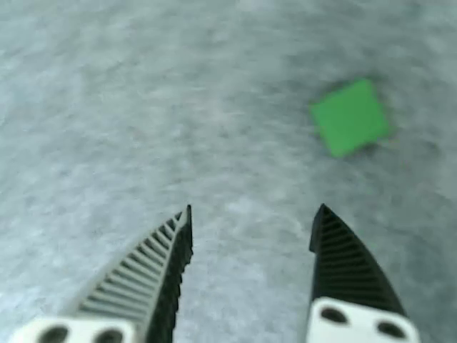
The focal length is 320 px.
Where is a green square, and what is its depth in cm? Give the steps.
Position in the image: (350, 118)
Edges: (320, 131), (380, 105)
Size in the image = √((380 − 320)² + (131 − 105)²) = 65 px
True size ≈ 3.7 cm
Depth = focal length × true size / size in the image = 320 × 3.7 / 65 = 18.2 cm
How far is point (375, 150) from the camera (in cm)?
20.0
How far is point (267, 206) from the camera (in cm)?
21.0
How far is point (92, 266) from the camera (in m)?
0.226
